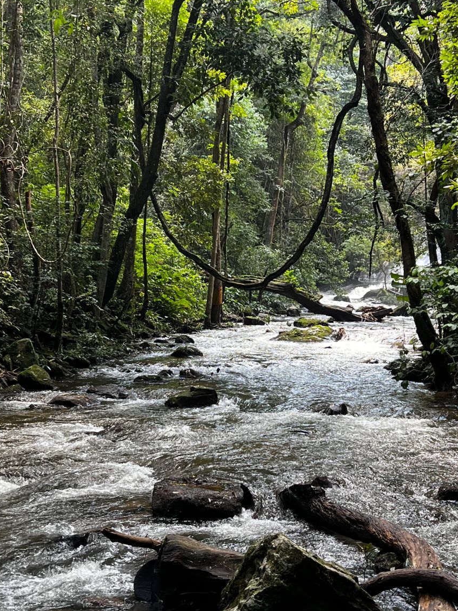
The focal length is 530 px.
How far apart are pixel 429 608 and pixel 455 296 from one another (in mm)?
5965

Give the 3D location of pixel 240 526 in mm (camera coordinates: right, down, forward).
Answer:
(88, 1718, 4033)

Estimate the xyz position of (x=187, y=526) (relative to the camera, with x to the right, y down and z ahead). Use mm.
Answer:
(-320, 1710, 4034)

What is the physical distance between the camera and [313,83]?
1075 inches

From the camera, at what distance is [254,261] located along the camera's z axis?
24267mm

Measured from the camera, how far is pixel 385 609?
2.90 meters

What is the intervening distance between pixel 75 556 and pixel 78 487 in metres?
1.36

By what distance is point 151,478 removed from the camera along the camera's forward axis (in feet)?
17.0

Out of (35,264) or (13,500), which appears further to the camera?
(35,264)

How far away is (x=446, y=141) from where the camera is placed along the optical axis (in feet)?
28.4

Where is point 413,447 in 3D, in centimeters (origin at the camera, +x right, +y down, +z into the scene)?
(217, 167, 608)

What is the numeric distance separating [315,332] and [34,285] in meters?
9.25

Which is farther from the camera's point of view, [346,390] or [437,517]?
[346,390]

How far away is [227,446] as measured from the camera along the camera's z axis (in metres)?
6.18

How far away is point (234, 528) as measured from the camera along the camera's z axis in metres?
3.99

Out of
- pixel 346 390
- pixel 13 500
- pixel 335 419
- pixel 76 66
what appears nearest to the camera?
pixel 13 500

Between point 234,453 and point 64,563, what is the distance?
2.70 m

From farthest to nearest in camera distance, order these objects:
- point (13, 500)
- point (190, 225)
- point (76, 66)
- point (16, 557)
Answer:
point (190, 225), point (76, 66), point (13, 500), point (16, 557)

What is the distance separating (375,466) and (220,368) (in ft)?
21.2

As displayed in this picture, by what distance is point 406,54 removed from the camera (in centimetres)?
1061

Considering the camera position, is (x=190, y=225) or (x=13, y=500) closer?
(x=13, y=500)

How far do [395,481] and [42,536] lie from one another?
3.15m

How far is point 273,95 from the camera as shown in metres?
11.2
